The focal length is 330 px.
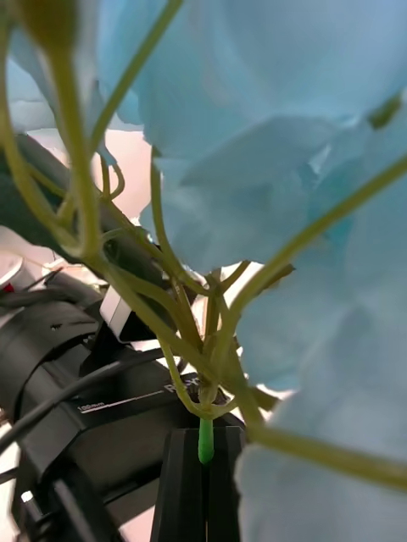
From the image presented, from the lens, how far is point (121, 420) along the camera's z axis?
14.7 centimetres

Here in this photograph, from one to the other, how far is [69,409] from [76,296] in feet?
0.483

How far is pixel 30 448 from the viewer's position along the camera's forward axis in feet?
0.460

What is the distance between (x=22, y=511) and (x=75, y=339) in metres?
0.090

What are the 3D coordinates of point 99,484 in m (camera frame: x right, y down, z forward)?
(-0.044, 0.094, 0.146)

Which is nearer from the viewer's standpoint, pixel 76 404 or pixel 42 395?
pixel 76 404

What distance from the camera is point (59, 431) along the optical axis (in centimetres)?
13.8

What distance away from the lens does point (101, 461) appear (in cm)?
14.4

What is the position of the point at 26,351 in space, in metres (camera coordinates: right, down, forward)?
(-0.104, 0.048, 0.200)

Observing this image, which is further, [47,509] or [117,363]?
[117,363]

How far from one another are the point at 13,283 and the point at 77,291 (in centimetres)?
5.1

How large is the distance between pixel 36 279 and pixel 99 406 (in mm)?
161

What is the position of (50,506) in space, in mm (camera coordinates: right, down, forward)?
(-60, 95, 133)

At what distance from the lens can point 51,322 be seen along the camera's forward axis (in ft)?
0.724

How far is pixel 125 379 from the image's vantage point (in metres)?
0.175

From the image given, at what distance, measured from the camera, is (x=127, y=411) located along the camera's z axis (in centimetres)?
15.3

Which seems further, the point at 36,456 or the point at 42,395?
the point at 42,395

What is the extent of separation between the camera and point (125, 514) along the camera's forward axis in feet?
0.517

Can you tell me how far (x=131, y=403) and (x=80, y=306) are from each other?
131 millimetres

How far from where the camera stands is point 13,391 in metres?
0.188

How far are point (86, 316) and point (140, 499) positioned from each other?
4.86 inches
